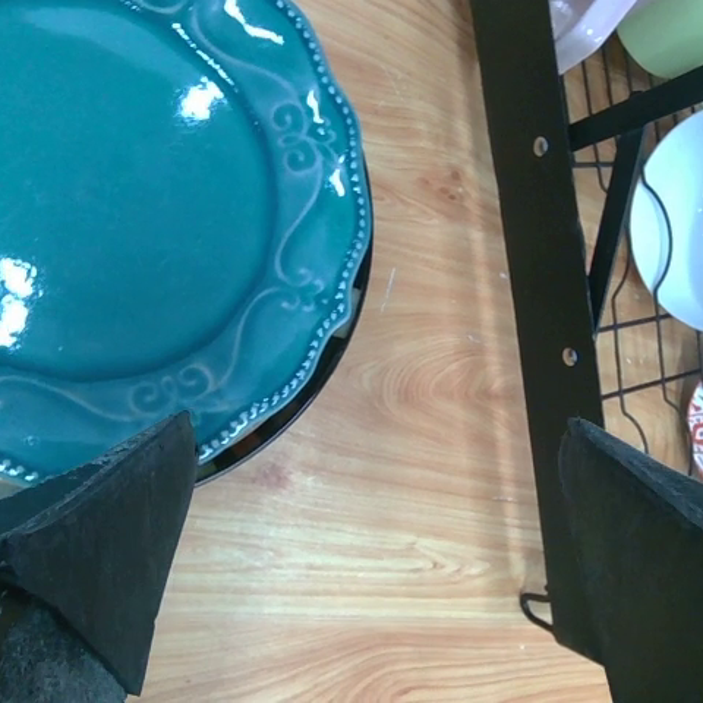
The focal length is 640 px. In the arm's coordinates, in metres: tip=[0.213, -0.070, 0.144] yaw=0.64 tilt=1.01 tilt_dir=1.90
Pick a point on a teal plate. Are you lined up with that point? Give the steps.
Teal plate: at (44, 220)
Going straight down, the gripper lands at: (262, 413)
Error right in the picture: about -0.075 m
Error up in the picture: about 0.066 m
Picture right, in the arm's axes = (cos(yaw), sin(yaw)) = (cos(0.64), sin(0.64)) = (0.802, 0.597)
Picture up, in the arm's axes = (-sin(yaw), cos(yaw)) = (-0.597, 0.802)
Move = error right * picture right + error up * picture up = -0.075 * (0.802, 0.597) + 0.066 * (-0.597, 0.802) = (-0.100, 0.008) m
New position = tip + move = (0.213, -0.070) + (-0.100, 0.008) = (0.113, -0.062) m
Distance to move = sqrt((-0.100)^2 + 0.008^2) = 0.100 m
Lined up (within 0.02 m)? 0.100 >= 0.02, so no
